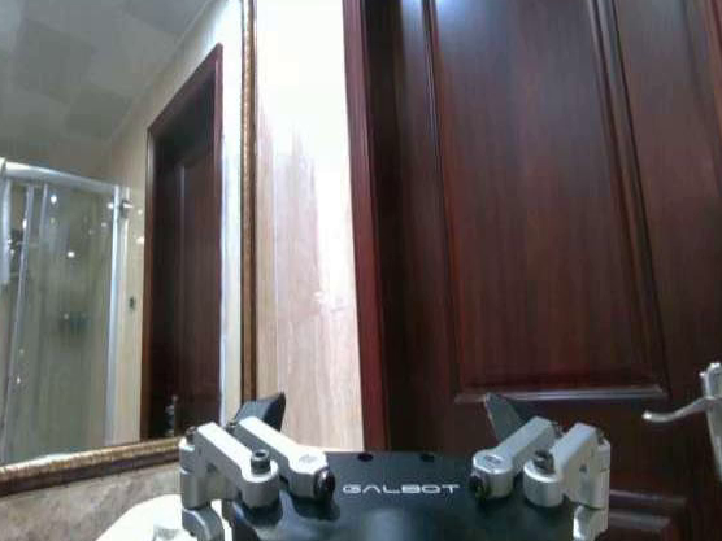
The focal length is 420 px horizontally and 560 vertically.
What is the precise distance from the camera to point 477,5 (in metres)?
1.071

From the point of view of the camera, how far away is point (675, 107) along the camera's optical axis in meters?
0.750

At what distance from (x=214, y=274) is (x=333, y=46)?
2.672 feet

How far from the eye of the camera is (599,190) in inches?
32.76

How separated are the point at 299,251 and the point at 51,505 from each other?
2.513 feet

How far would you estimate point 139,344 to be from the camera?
2.046 metres

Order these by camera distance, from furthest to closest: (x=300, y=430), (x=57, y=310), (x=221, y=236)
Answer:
(x=57, y=310), (x=221, y=236), (x=300, y=430)

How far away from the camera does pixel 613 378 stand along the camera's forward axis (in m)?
0.791

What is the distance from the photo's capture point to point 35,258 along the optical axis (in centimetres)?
222.8

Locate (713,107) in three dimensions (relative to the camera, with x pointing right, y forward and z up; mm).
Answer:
(544, 640, 189)

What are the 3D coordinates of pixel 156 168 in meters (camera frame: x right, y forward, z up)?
(-1.035, 2.135, 0.390)

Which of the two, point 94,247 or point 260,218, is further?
point 94,247

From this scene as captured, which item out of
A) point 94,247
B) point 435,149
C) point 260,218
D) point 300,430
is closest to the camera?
point 435,149

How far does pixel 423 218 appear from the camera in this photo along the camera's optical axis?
1.131m

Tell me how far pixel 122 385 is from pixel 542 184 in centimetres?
216.6

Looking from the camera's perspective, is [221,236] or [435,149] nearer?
[435,149]

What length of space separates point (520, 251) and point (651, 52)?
1.217ft

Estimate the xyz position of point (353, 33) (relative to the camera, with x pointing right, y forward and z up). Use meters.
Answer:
(-0.020, 1.208, 0.513)

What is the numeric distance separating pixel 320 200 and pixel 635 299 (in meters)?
0.842

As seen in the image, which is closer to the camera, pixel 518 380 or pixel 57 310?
pixel 518 380

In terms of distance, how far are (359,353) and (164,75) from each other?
1660 millimetres

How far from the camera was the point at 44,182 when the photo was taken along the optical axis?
224.9 cm

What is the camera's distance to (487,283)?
987mm
